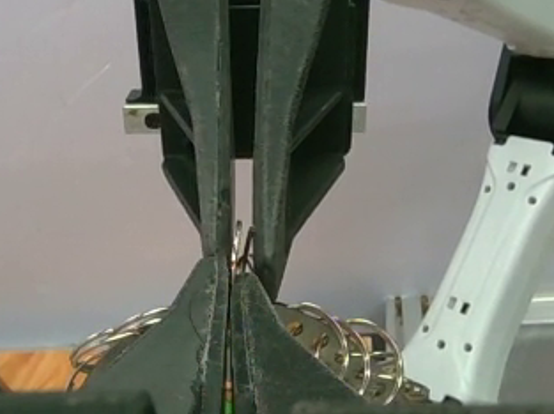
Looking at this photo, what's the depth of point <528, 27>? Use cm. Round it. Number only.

41

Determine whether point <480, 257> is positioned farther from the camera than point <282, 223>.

yes

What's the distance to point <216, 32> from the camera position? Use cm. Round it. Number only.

17

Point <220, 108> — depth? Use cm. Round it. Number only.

16

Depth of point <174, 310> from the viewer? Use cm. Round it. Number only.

11

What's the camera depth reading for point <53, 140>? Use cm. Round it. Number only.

78

